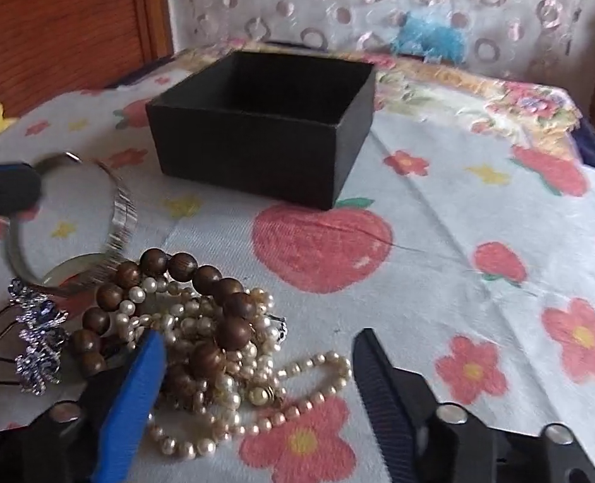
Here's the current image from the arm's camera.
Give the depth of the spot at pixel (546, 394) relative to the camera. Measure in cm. 14.2 centimetres.
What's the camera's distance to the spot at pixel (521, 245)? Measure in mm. 211 millimetres.
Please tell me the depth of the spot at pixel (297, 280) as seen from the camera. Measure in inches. 7.6 inches.
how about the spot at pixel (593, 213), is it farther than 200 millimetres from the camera Yep.
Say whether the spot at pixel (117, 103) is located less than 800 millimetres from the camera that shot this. Yep.
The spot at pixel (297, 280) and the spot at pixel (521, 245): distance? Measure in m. 0.140 metres.
